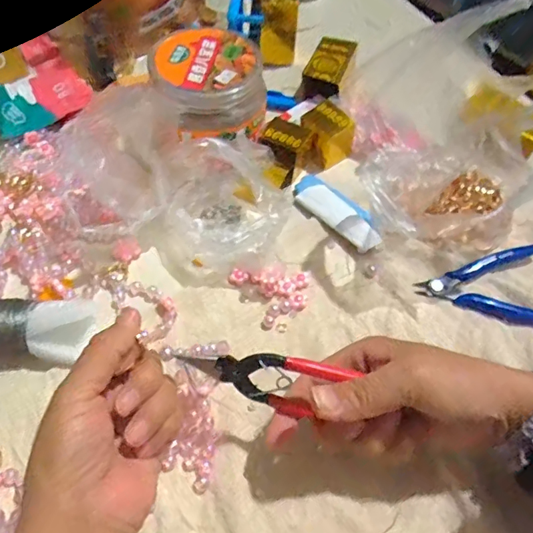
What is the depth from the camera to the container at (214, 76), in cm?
43.3
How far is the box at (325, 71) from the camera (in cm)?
54.4
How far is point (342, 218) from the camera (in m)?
0.441
